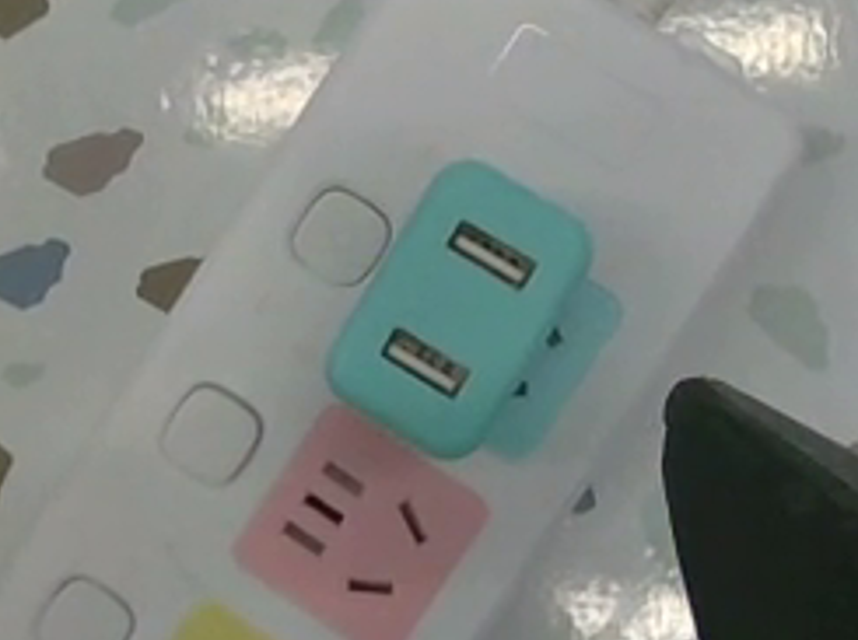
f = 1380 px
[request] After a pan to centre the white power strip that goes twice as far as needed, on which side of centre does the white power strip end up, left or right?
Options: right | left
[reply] right
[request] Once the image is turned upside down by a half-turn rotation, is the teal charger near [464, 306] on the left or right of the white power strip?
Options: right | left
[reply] left
